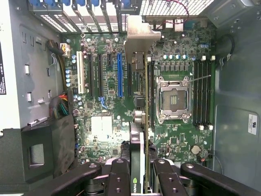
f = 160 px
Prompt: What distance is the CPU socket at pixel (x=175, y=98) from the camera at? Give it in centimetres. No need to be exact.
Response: Roughly 35 centimetres.

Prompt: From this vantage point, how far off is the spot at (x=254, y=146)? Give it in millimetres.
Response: Roughly 241 millimetres.

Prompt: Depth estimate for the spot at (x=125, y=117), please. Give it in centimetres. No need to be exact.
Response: Roughly 35 centimetres.

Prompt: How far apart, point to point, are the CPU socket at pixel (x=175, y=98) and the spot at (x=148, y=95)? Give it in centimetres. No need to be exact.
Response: Roughly 6 centimetres.

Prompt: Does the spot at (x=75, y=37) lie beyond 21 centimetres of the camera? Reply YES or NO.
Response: YES.

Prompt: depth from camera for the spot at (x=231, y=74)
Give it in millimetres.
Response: Roughly 297 millimetres.

